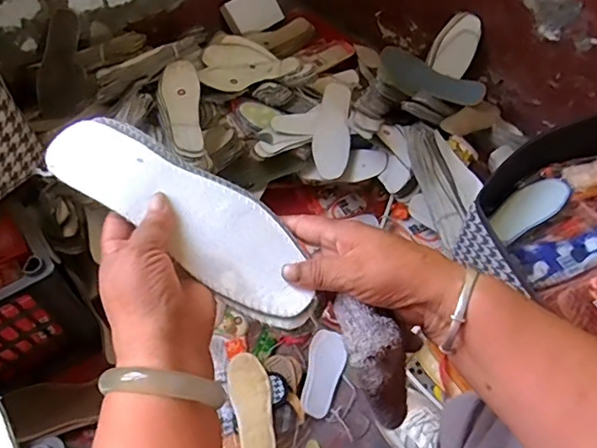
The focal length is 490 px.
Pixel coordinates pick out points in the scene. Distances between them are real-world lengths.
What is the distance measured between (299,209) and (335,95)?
0.247 metres

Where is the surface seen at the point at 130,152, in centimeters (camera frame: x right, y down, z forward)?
(-12.6, -5.4, 36.9)

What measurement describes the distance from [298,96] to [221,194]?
2.318 ft

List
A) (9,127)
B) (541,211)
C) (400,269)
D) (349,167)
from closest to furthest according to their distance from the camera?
(400,269) < (9,127) < (541,211) < (349,167)

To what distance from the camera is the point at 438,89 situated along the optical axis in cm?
110.2

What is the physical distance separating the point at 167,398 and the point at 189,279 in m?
0.089

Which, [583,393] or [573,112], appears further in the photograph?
[573,112]

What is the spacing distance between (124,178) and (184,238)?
0.064 metres

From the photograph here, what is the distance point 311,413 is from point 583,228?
502 mm

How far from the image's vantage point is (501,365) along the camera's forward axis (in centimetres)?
31.0

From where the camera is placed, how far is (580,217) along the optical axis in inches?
28.42

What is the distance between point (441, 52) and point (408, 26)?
0.593 ft

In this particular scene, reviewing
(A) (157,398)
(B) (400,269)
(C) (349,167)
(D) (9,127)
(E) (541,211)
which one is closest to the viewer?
(A) (157,398)

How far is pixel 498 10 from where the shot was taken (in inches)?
42.13

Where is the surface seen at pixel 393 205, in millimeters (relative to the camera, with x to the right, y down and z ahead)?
(181, -34, 927)

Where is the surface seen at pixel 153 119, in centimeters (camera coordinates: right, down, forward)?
(-27.2, -19.7, 92.6)

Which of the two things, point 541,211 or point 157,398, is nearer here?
point 157,398

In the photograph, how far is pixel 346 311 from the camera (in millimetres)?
343

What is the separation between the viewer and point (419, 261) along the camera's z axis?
32.5 cm

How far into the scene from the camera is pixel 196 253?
0.355 meters

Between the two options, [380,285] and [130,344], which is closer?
[130,344]

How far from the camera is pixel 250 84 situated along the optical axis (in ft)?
3.317

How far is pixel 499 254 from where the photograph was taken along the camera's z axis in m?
0.628
